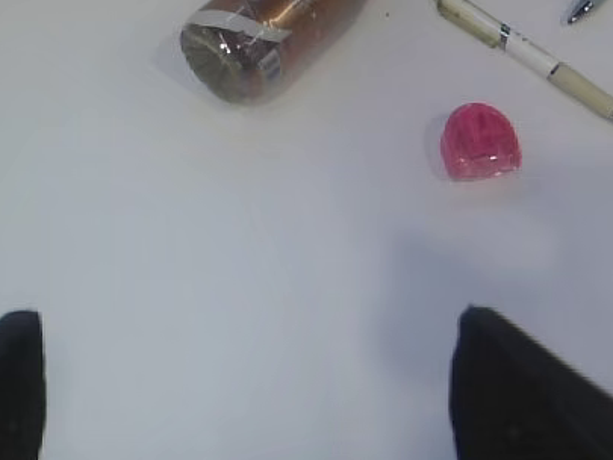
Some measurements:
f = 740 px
<question>How much left-right adjustment before the fingers are lined up with the bottle at (247, 43)? (Unit: cm) Answer in JSON. Use signs: + is right.</question>
<answer>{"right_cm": 0.3}</answer>
<question>What direction, left or right, puts the gripper in line with the pen at (459, 9)? Answer in JSON.</question>
<answer>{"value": "right"}</answer>
<question>How far to go forward till I'm level with the pen at (459, 9)? (Unit: cm) Answer in JSON.</question>
<answer>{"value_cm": 35.2}</answer>
<question>Project the fingertip-to-bottle at (247, 43) vector onto the approach axis: how long is it? (Unit: cm) Answer in JSON.</question>
<answer>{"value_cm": 29.1}</answer>
